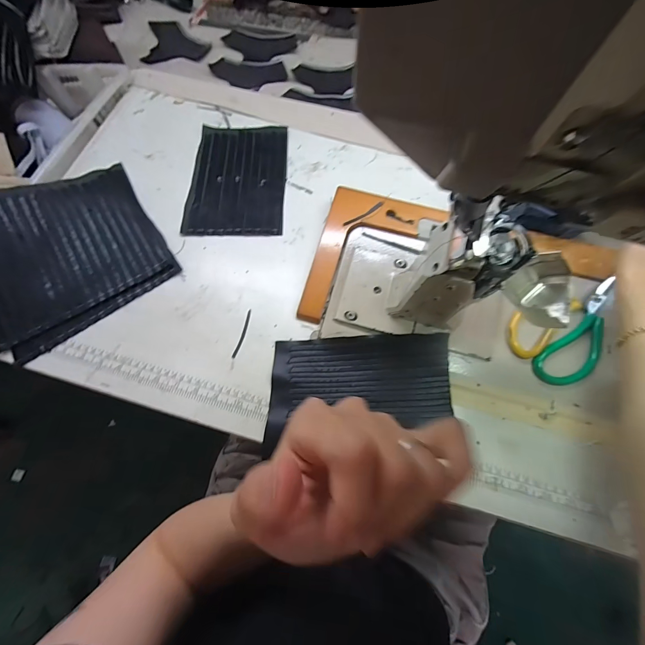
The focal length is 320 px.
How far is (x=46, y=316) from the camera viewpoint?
0.412 m

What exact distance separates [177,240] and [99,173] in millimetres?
178

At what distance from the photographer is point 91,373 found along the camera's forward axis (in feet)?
1.273

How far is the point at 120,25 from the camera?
2.416 ft

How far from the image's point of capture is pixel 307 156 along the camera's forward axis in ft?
1.667

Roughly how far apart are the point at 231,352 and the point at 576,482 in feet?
1.373

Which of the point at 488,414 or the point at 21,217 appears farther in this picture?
the point at 21,217

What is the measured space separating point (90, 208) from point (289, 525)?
521 mm

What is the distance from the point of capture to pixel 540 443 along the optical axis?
0.367m

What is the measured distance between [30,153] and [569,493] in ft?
3.130

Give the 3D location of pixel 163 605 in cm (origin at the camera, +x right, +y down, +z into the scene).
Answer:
(-11.0, 19.5, 22.2)

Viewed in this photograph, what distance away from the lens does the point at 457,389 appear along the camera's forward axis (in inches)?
15.29

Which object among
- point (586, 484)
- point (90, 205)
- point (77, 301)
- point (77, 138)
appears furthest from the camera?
point (77, 138)

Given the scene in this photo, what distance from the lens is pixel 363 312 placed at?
1.329ft

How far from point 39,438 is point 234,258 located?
1.131 metres

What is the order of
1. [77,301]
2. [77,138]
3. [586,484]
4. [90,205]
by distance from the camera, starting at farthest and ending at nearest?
[77,138], [90,205], [77,301], [586,484]

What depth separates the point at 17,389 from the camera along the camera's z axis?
3.485 ft

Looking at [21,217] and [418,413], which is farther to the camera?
[21,217]

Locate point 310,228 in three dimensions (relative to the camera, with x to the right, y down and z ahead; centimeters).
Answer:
(-1.7, -13.5, 46.6)

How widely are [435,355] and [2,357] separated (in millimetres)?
527

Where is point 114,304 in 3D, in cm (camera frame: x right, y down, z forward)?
(-27.1, -2.4, 41.8)

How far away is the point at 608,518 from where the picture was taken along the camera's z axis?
338 mm

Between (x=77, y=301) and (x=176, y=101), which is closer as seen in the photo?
(x=77, y=301)
